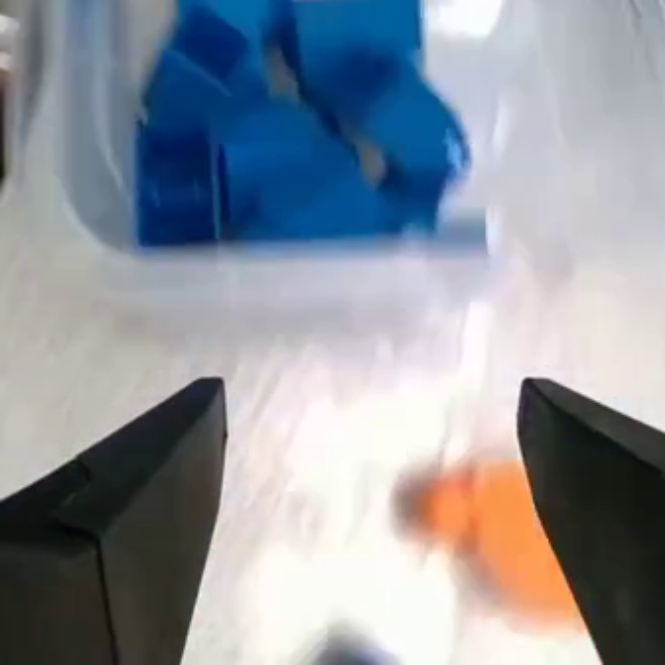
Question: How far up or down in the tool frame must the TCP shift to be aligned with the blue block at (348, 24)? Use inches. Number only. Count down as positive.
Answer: -2.9

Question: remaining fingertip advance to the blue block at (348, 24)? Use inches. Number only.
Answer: 8.9

